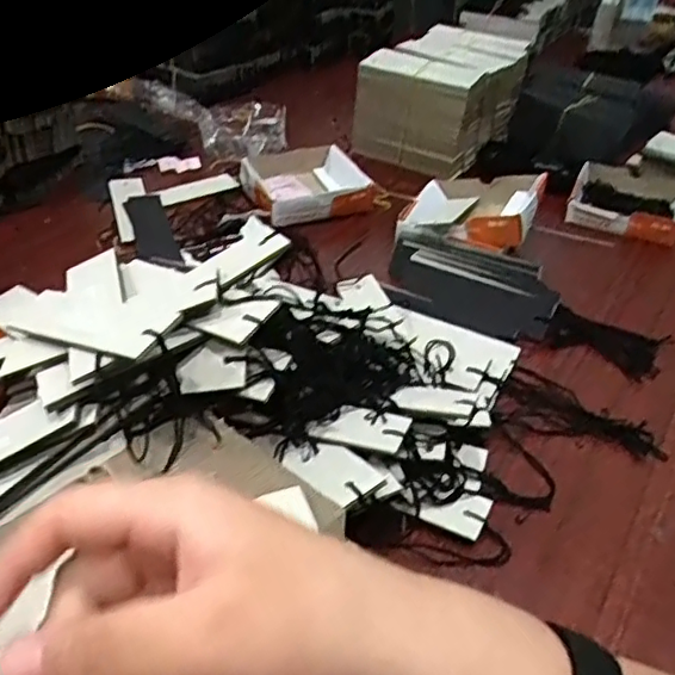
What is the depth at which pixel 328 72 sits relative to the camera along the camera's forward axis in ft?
3.62

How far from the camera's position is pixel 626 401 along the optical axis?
0.53m

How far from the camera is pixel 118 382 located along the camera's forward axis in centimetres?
36.6

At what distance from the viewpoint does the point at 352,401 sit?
16.40 inches

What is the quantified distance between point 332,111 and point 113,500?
2.842ft

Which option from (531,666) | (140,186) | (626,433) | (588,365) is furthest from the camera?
(140,186)

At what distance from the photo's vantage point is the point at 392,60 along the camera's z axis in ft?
2.73

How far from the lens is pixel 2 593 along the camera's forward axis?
0.679 feet

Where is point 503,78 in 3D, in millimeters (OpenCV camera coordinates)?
(206, -322, 865)

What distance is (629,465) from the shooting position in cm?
46.8

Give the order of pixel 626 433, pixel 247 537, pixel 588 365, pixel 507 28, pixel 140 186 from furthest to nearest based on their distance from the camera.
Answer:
pixel 507 28, pixel 140 186, pixel 588 365, pixel 626 433, pixel 247 537

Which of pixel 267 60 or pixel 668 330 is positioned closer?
pixel 668 330

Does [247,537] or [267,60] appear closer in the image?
[247,537]

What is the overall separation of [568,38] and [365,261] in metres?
1.06

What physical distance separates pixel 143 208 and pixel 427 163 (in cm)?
33.1

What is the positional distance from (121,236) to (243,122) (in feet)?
0.92

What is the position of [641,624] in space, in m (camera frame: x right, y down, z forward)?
(0.161, 0.152, 0.370)

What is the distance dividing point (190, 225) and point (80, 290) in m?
0.26

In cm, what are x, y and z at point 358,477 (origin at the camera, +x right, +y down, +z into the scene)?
(1.1, 7.3, 36.3)

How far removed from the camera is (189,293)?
37.0 cm

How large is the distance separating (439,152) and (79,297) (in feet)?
1.69

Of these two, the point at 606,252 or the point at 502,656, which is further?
the point at 606,252

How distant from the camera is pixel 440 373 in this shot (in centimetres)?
49.8
